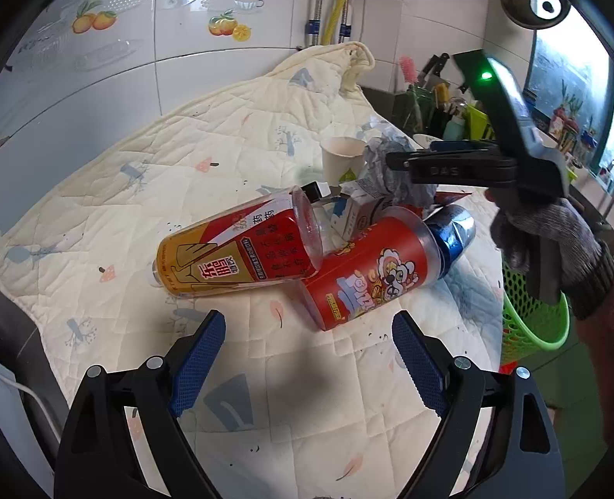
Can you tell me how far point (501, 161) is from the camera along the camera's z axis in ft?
0.35

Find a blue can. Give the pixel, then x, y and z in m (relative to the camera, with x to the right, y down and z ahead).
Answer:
(455, 231), at (0.167, -0.020, 0.234)

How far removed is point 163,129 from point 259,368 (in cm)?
31.7

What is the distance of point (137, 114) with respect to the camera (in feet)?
0.77

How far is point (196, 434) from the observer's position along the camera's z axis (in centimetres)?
13.2

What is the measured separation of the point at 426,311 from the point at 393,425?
4.99 inches

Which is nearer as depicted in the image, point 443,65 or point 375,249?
point 375,249

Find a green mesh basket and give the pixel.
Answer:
[536, 320]

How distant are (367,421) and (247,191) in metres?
0.32

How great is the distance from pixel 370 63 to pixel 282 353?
20.74 inches

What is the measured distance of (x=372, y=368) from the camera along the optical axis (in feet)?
0.62

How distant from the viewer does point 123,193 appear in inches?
9.49

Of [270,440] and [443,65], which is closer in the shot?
[270,440]

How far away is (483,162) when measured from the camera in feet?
0.38

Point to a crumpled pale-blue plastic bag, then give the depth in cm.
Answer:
(385, 172), 23.6 cm

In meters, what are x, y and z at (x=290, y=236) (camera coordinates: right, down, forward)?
(-0.011, -0.008, 0.156)

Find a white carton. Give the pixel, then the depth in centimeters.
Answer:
(358,212), 25.4 centimeters

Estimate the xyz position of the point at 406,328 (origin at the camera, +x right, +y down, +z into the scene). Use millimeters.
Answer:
(44, 35, 95)

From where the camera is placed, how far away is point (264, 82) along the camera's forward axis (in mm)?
367

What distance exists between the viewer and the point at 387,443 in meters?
0.14

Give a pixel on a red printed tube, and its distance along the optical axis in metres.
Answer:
(365, 278), 0.183 metres

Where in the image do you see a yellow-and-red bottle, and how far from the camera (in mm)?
(229, 254), 167 mm

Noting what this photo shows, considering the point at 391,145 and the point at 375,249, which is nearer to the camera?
the point at 375,249
